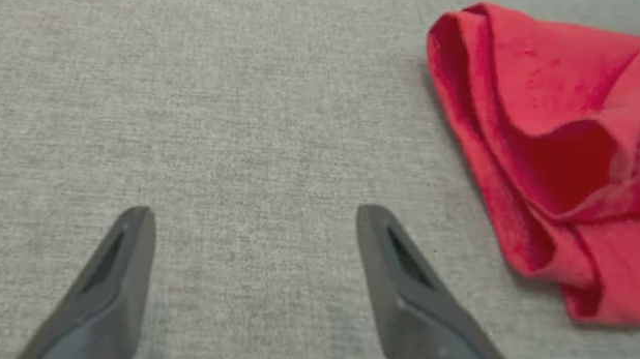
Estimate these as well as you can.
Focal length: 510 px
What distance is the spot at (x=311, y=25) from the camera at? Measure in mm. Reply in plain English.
Maybe 208 mm.
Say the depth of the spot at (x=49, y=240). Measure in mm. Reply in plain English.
It's about 127 mm away.
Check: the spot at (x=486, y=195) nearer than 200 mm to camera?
Yes.
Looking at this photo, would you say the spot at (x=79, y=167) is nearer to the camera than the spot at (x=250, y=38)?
Yes.
